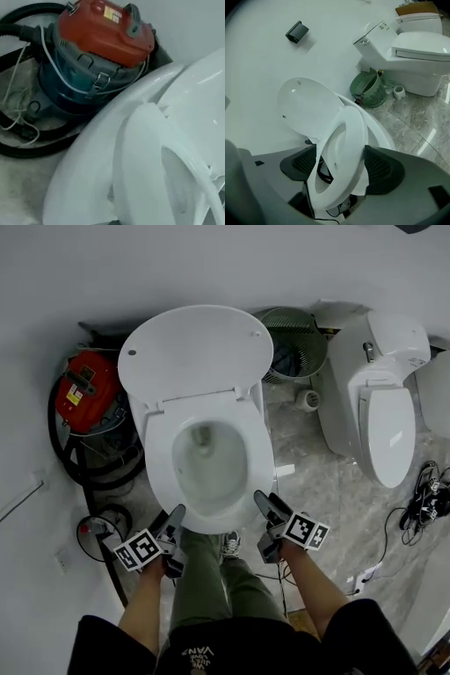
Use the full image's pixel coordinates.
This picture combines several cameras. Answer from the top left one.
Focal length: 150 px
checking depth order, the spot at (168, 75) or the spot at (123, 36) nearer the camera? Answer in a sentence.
Checking the spot at (168, 75) against the spot at (123, 36), the one with less depth is the spot at (168, 75).
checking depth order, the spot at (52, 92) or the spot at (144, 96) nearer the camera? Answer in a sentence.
Checking the spot at (52, 92) against the spot at (144, 96), the one with less depth is the spot at (144, 96).
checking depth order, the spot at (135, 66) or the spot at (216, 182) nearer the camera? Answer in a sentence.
Checking the spot at (135, 66) against the spot at (216, 182), the one with less depth is the spot at (216, 182).
